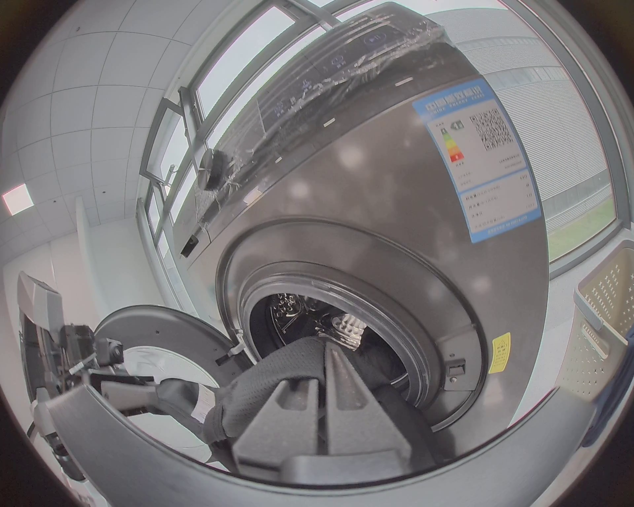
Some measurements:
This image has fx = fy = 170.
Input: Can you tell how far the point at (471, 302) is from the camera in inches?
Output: about 4.3 inches
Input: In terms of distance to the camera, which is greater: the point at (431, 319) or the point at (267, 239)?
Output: the point at (267, 239)
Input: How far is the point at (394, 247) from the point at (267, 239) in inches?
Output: about 5.6 inches
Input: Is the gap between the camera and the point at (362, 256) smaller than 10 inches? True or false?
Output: true
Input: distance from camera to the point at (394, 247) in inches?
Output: about 5.2 inches
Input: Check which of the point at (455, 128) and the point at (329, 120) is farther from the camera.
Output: the point at (329, 120)
